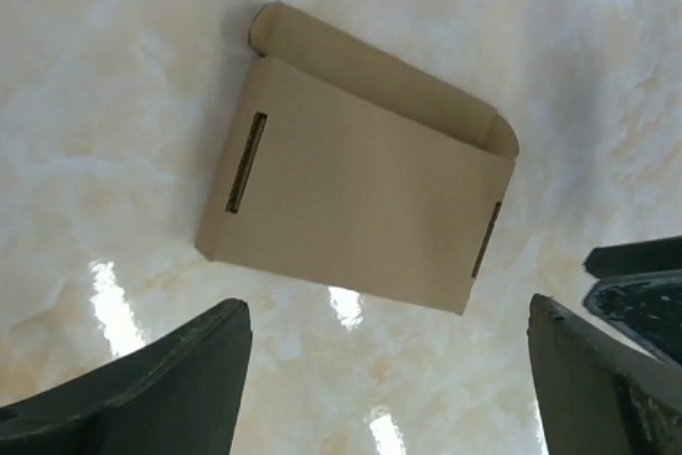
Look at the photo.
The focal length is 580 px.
Relative to the gripper, how far over to the left or right is the box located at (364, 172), in metres? left 0.010 m
Along the approach axis only, how far from the fingertips to the box, in metres? 0.096 m
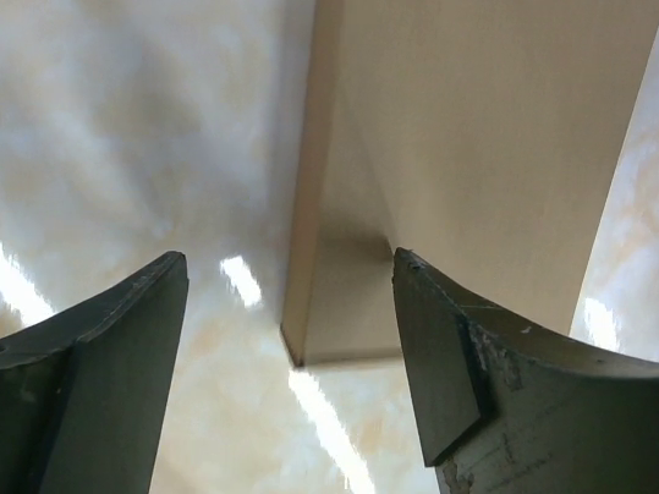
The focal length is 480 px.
Relative to the gripper, how far over to the left or right is the box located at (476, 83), in metres? right 0.055 m
Along the approach axis only, how far from the fingertips to the box, in metres? 0.036 m
